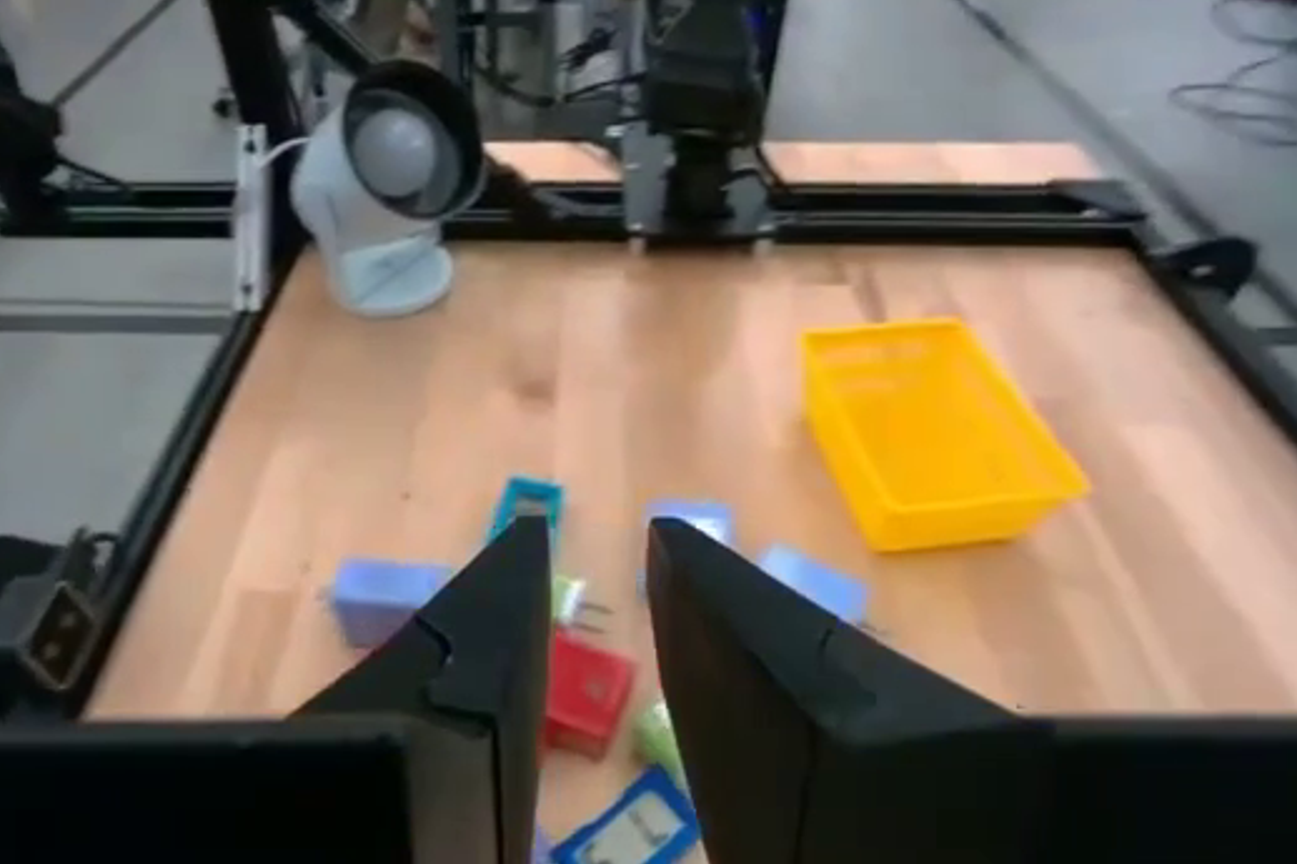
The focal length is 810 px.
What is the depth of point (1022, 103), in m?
2.773
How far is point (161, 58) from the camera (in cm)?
306.9
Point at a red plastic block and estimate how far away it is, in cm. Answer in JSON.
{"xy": [589, 672], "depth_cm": 39.1}
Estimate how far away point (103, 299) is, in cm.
202.5
